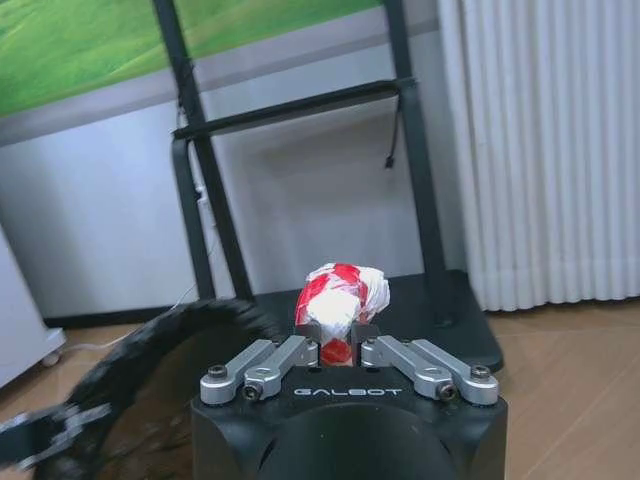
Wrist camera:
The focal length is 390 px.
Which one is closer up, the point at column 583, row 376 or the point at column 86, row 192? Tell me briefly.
Pretty sure it's the point at column 583, row 376.
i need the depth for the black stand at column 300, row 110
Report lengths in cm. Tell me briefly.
It's about 78.6 cm away.
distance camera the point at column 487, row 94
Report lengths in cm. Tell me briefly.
Estimated at 81.5 cm.
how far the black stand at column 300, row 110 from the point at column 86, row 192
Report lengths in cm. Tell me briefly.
approx 87.9 cm
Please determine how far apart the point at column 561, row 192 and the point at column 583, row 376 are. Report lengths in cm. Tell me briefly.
It's about 38.0 cm.
